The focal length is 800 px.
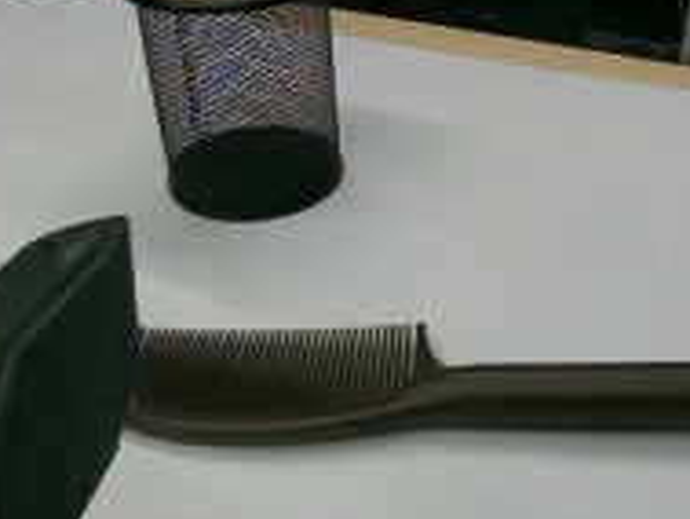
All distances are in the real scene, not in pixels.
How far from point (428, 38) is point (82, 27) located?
253 mm

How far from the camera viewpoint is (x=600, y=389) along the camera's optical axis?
230 mm

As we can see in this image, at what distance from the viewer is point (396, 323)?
0.935ft

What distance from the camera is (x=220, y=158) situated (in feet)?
1.09

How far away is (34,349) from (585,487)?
0.611 ft

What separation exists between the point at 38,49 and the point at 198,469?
40.1 centimetres

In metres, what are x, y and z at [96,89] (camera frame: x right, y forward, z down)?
(-0.149, 0.475, -0.102)

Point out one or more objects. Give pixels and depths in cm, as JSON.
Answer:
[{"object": "cup", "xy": [239, 74], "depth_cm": 31.0}, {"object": "comb", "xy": [385, 381], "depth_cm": 24.9}]

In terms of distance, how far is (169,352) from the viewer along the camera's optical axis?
27.5 cm

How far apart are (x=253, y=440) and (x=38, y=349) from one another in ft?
0.57

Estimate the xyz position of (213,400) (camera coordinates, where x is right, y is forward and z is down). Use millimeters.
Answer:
(-41, 251, 43)

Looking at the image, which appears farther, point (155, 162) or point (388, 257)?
point (155, 162)

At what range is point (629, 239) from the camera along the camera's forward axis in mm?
317

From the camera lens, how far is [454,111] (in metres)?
0.42

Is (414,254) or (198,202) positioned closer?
(414,254)

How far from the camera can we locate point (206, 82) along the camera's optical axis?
1.018 ft

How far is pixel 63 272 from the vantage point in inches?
3.25

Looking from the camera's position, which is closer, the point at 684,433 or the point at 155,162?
the point at 684,433
